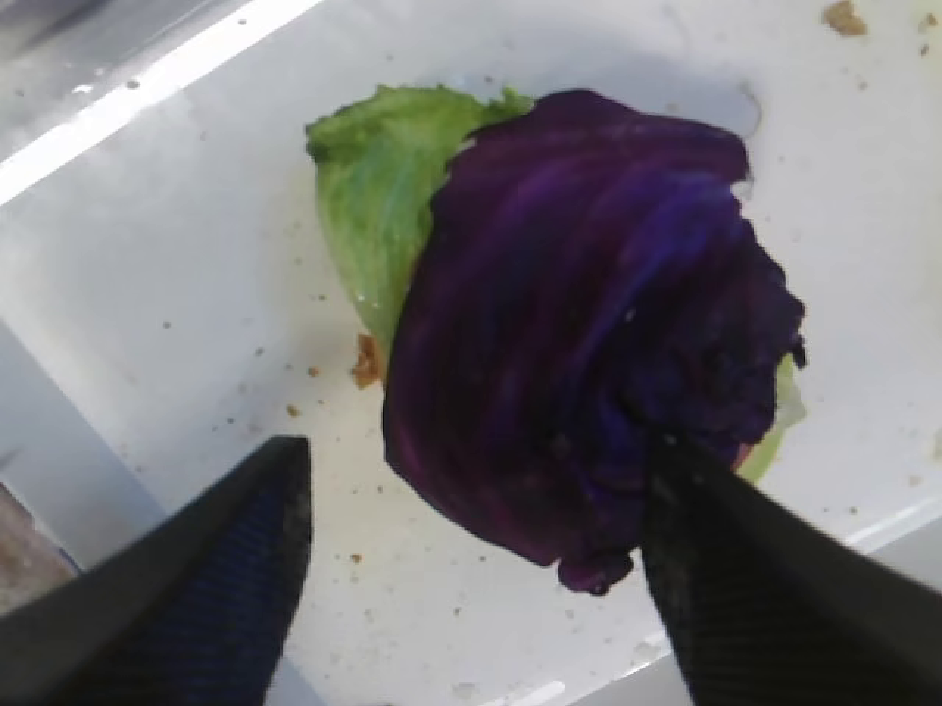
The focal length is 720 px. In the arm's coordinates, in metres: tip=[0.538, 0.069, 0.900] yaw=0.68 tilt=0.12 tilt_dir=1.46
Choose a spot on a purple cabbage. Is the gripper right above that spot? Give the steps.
Purple cabbage: pixel (589, 331)
Going straight down, the gripper lands at: (470, 446)
Gap right in the picture ≈ 0.022 m
Gap up in the picture ≈ 0.022 m
Picture right, in the arm's axes = (cos(yaw), sin(yaw)) = (cos(0.68), sin(0.68)) = (0.778, 0.629)
Picture up, in the arm's axes = (-sin(yaw), cos(yaw)) = (-0.629, 0.778)
Move = gap right × picture right + gap up × picture up = 0.022 × (0.778, 0.629) + 0.022 × (-0.629, 0.778) = (0.003, 0.031) m
New position = tip + move = (0.538, 0.069) + (0.003, 0.031) = (0.541, 0.100) m
Length of the move = √(0.003² + 0.031²) = 0.031 m
Lined up (within 0.02 m)? 0.031 ≥ 0.02, so no
